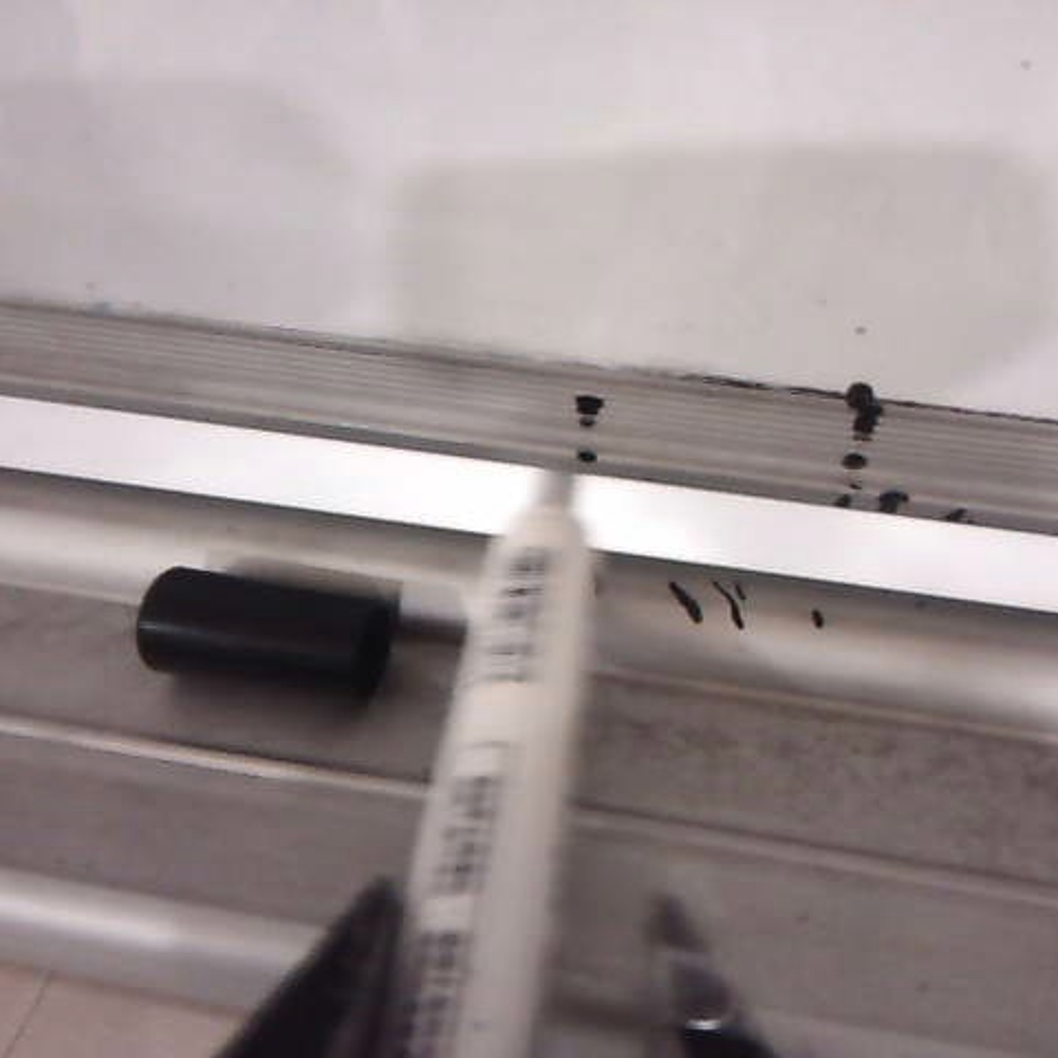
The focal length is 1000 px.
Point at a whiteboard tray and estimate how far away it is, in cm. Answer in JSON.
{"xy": [951, 728], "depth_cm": 14.4}
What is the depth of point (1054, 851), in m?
0.131
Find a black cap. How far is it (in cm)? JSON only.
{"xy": [263, 633], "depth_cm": 14.5}
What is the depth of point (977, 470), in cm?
13.9
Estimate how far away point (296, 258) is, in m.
0.140
